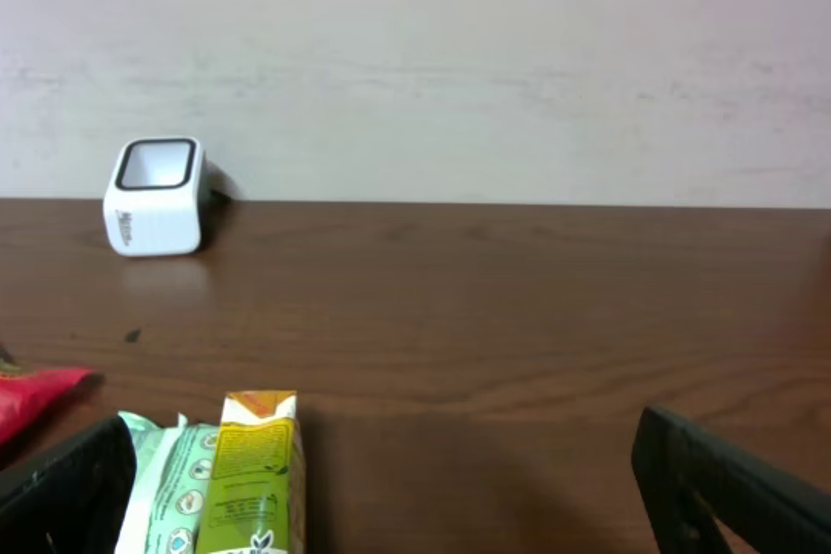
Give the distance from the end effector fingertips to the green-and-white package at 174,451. 19.8 centimeters
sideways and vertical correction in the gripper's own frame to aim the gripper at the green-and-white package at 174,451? 10.3 centimeters left, then 11.7 centimeters down
